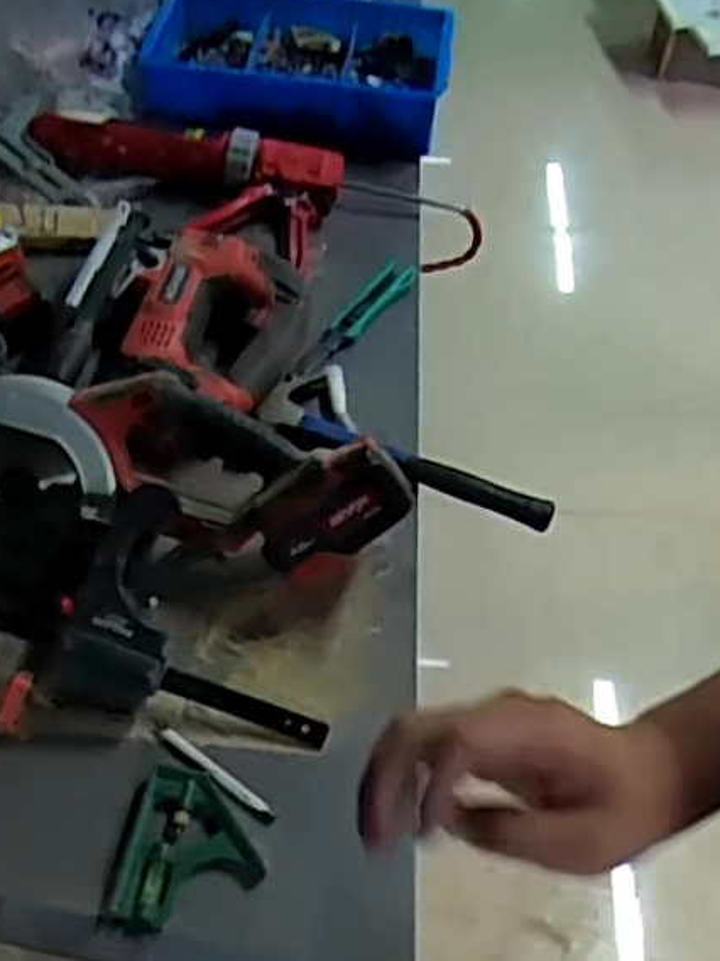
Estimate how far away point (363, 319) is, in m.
1.10
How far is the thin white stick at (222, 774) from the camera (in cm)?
77.6
